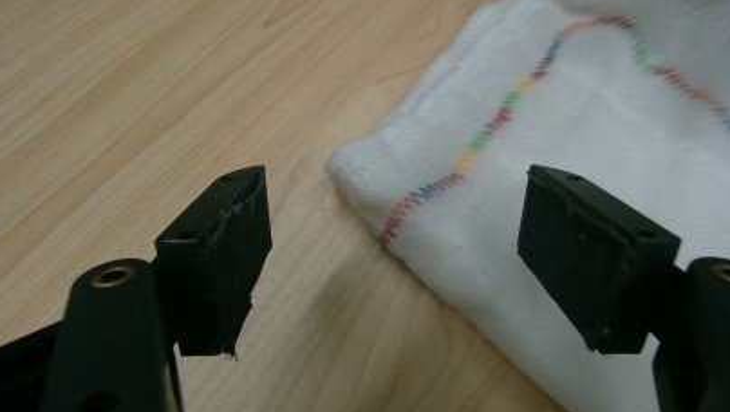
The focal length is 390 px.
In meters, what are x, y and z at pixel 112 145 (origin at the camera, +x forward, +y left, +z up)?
(0.159, 0.102, 0.025)

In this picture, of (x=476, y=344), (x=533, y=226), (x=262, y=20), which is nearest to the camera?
(x=533, y=226)

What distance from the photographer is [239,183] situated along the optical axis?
9.2 centimetres

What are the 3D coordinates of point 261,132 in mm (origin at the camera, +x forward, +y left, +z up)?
(153, 41, 29)

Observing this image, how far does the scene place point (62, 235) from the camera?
144mm

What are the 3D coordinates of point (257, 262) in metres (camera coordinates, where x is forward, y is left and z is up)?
(0.094, 0.026, -0.014)

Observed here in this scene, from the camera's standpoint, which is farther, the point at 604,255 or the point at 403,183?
the point at 403,183

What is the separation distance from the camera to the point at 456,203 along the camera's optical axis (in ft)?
0.354

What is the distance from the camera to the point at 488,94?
14.4cm

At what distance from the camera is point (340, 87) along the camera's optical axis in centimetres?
15.8

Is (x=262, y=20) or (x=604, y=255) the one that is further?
(x=262, y=20)

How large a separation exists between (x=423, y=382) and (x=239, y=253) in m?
0.066

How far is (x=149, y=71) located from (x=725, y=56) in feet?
0.753

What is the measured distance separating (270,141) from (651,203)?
134mm

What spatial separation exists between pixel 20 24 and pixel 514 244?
25.0cm

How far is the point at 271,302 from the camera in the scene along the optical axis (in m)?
0.127

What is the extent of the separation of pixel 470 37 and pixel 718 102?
0.092m

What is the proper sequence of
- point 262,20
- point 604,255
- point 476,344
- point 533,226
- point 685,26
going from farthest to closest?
point 262,20 → point 685,26 → point 476,344 → point 533,226 → point 604,255

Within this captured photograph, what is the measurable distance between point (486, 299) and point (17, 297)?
0.512 ft

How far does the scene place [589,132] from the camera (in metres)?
0.138

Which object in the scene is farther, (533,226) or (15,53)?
(15,53)

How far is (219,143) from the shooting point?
154 mm

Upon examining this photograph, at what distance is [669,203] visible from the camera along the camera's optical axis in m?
0.125
